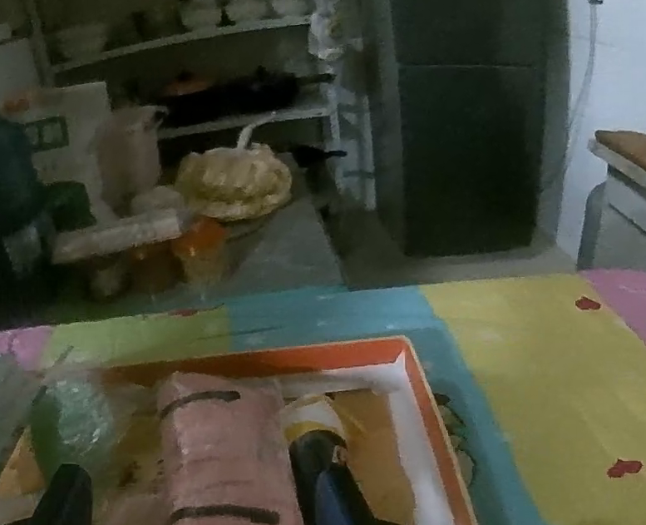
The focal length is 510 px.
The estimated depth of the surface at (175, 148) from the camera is 1833 mm.
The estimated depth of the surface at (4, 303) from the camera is 858 mm.
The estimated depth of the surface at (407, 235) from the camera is 1941 mm.
